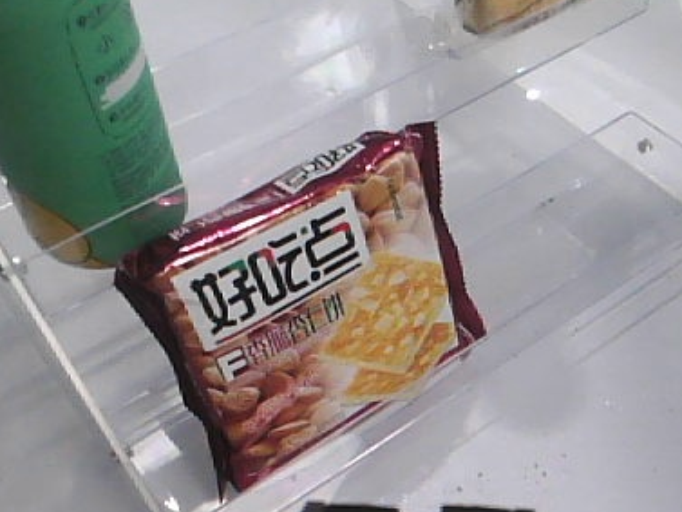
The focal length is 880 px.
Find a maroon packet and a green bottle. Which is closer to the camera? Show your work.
Maroon packet: pixel (304, 304), depth ≈ 36.7 cm
Green bottle: pixel (44, 56), depth ≈ 29.0 cm
Comparison: 29.0 < 36.7
Closer: green bottle
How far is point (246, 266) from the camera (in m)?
0.34
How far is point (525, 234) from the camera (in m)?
0.52
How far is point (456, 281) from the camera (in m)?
0.42
